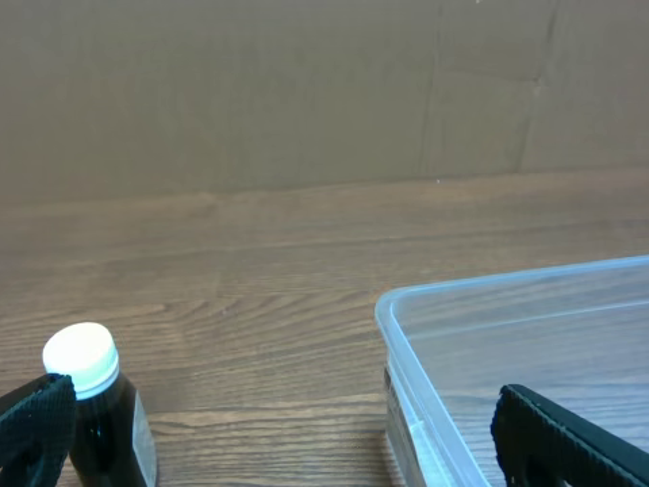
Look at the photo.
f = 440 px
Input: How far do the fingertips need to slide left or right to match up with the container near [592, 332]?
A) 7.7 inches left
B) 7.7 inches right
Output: B
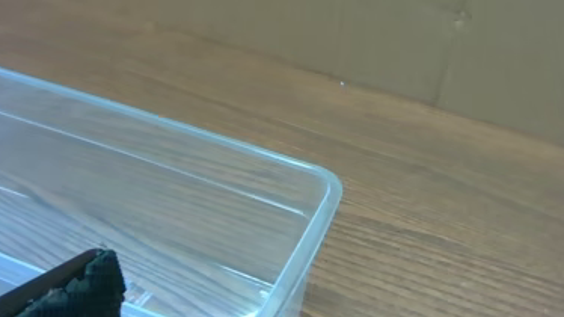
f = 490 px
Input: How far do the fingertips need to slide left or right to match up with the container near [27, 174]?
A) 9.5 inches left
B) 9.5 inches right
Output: A
